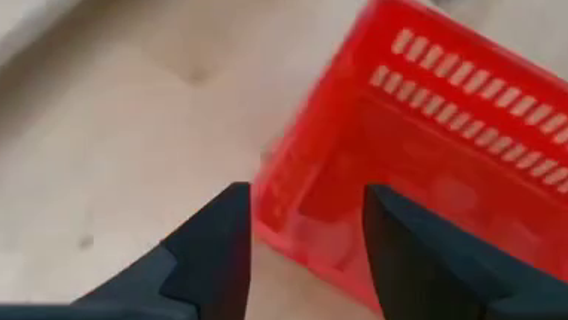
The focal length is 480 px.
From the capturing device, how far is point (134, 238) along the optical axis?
0.668ft

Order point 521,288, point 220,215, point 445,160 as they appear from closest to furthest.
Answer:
point 521,288 → point 220,215 → point 445,160

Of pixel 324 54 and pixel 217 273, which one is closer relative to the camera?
pixel 217 273

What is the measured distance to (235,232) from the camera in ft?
0.270

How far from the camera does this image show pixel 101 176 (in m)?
0.210

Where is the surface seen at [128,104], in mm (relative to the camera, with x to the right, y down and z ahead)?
(-73, -26, 223)

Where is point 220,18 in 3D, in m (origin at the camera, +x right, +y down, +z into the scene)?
(-0.033, -0.074, 0.244)

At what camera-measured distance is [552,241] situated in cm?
23.0

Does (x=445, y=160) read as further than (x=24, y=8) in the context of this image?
Yes

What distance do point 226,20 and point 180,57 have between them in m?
0.032

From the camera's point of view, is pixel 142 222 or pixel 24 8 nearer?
pixel 24 8

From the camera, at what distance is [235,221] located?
86 millimetres

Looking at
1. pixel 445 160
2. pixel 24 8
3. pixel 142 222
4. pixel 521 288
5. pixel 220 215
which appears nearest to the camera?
pixel 521 288

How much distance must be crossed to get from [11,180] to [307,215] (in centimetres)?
13.0

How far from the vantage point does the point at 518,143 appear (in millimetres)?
220

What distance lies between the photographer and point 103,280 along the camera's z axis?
19.7cm

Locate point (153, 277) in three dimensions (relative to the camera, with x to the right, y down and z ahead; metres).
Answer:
(-0.018, 0.016, 0.065)

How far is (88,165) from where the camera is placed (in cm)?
21.1

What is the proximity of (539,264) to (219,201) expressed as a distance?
18.7cm

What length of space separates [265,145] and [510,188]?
11.9 centimetres

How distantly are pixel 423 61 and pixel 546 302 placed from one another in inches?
6.26

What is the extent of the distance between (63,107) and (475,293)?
20.4 centimetres

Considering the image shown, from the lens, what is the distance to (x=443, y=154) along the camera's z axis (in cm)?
23.5
